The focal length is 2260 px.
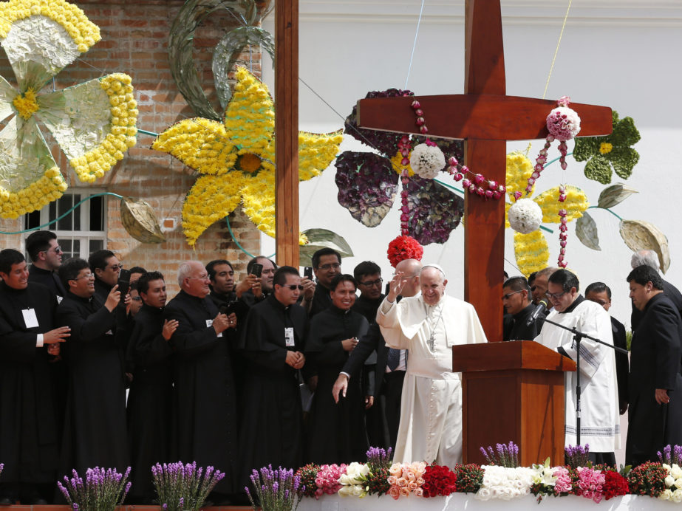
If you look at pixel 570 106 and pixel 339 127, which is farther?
pixel 339 127

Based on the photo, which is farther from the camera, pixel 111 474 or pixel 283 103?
pixel 283 103

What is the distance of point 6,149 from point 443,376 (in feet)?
31.9

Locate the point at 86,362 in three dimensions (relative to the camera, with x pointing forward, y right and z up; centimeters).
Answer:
(1579, -178, -75)

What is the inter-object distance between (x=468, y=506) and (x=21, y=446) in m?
3.94

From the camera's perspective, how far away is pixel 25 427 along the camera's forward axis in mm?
15508

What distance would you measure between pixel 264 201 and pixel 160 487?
1097 cm

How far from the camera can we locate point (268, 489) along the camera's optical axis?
1306cm

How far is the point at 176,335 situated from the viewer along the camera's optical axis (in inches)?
629

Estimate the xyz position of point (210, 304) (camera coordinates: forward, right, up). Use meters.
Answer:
(16.77, -0.97, -0.37)

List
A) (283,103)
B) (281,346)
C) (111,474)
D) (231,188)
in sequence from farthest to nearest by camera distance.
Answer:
(231,188)
(283,103)
(281,346)
(111,474)

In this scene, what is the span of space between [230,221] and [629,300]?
4979 mm

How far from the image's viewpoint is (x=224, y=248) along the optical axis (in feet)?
82.4

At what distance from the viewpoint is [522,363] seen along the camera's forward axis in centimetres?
1315

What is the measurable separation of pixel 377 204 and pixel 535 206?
9.62m

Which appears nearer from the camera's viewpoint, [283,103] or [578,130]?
[578,130]

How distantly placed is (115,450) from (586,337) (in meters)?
3.44

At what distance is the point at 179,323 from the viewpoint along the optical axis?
16.2 metres

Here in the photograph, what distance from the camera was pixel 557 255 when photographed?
26241mm

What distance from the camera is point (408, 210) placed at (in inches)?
969

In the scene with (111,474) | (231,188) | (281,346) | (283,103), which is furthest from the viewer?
(231,188)

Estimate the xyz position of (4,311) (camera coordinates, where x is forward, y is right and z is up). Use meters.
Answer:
(15.53, -2.32, -0.38)

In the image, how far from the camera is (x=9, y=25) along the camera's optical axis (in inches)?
937
